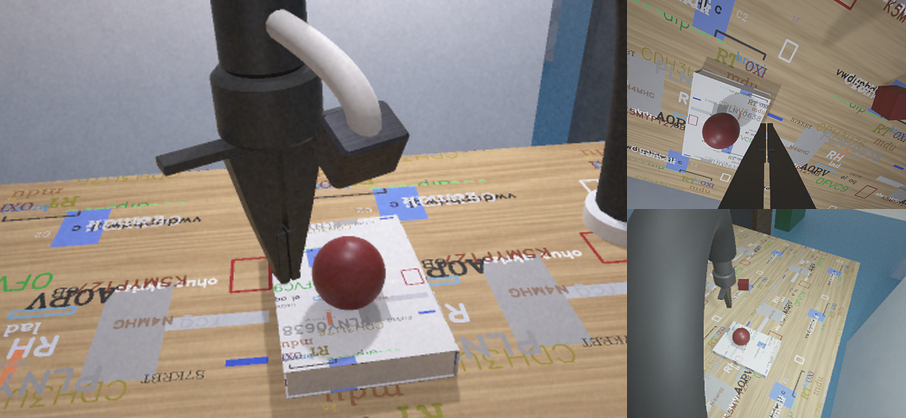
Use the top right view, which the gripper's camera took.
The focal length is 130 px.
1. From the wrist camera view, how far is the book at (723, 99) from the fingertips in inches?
4.4 inches.
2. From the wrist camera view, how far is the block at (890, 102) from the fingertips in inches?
8.4 inches.
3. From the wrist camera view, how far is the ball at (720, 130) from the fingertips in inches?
3.0 inches.
